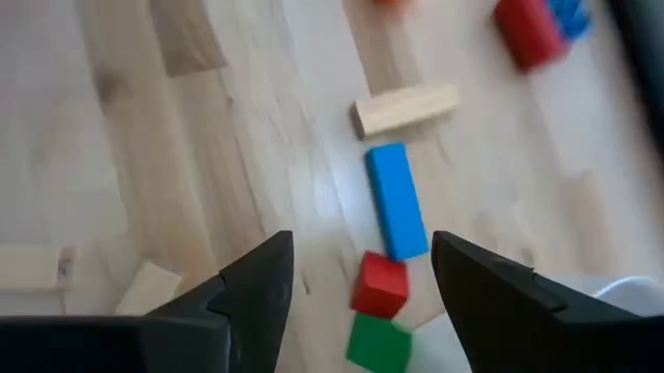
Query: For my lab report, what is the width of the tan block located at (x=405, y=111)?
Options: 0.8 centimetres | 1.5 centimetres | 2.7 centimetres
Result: 2.7 centimetres
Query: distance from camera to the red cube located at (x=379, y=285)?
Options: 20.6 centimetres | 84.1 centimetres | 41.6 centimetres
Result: 20.6 centimetres
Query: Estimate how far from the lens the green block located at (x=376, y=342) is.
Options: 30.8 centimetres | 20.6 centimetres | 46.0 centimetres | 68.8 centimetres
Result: 20.6 centimetres
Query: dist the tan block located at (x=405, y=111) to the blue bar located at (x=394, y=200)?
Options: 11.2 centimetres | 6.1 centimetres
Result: 6.1 centimetres
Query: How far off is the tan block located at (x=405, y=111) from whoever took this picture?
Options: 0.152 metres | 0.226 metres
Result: 0.226 metres
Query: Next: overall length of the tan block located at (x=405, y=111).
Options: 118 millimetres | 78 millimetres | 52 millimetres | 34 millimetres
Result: 78 millimetres
